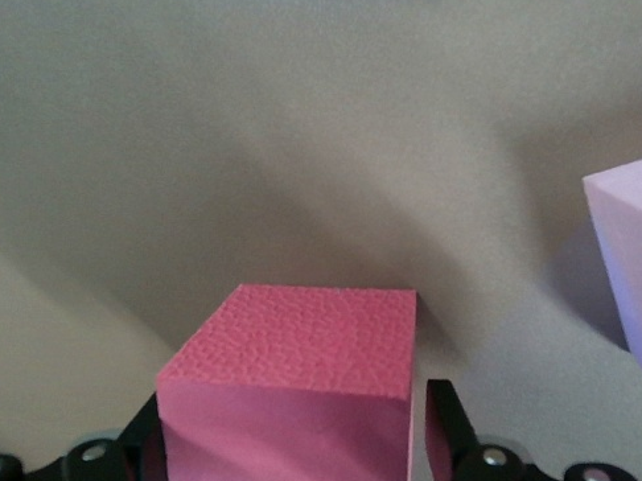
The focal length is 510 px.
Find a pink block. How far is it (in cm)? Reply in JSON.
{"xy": [285, 397], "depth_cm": 11.5}
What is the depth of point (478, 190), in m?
0.156
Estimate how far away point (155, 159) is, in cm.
17.1
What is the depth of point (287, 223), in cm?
16.9
